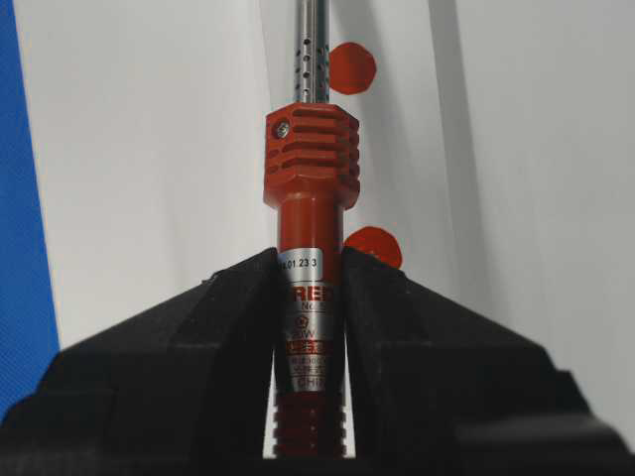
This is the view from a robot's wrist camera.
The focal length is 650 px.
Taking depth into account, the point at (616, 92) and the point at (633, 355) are 3.7 inches apart.
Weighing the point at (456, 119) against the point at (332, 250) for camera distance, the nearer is the point at (332, 250).
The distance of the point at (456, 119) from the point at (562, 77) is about 1.6 inches.
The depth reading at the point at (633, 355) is 8.9 inches.
